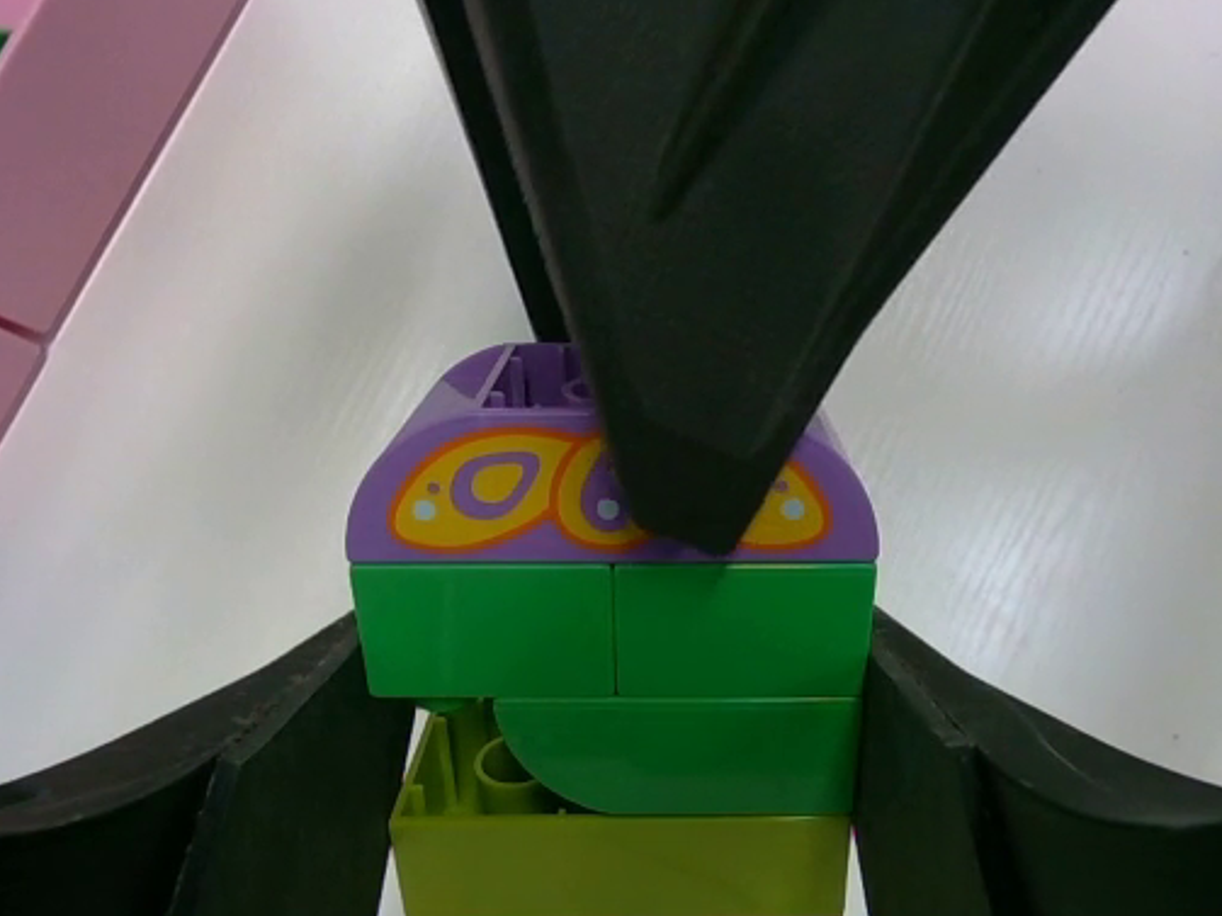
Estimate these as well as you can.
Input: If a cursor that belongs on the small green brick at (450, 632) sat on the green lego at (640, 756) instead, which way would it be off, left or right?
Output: Right
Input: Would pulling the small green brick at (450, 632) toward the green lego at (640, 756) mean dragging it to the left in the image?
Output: No
